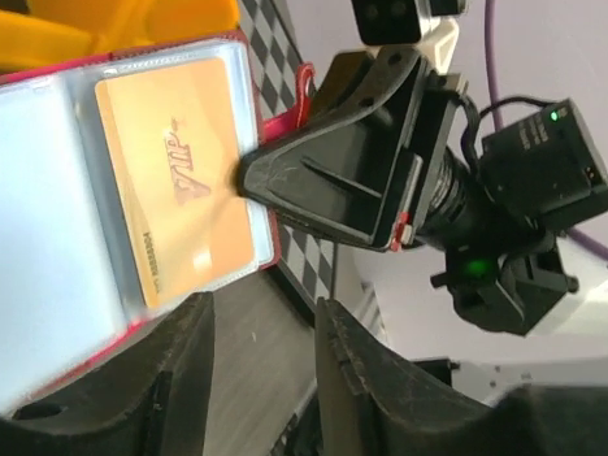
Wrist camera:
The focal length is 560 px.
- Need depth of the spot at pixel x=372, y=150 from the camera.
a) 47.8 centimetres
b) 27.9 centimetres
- b)
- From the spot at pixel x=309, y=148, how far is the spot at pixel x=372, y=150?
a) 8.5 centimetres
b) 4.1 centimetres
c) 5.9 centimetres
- b)
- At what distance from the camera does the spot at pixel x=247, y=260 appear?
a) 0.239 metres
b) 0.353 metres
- a)
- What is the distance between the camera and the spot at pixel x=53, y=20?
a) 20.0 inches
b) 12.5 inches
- b)
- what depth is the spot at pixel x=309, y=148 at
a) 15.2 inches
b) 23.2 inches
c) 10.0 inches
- c)
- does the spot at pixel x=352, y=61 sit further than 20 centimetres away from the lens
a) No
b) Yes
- b)
